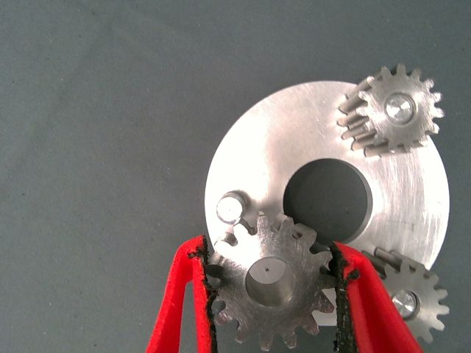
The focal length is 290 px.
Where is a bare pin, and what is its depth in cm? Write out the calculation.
Location: (230, 207)
Endpoints: (230, 195), (230, 223)
Apparent span = 223 − 195 = 28 px
Physical span ≈ 1.3 cm
Distance from the camera = focal length × physical span ÷ apparent span = 290 × 1.3 ÷ 28 = 13.5 cm
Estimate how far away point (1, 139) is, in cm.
16.3
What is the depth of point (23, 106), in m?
0.16
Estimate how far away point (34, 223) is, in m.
0.16
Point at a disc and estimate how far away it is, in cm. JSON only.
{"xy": [412, 191], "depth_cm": 15.8}
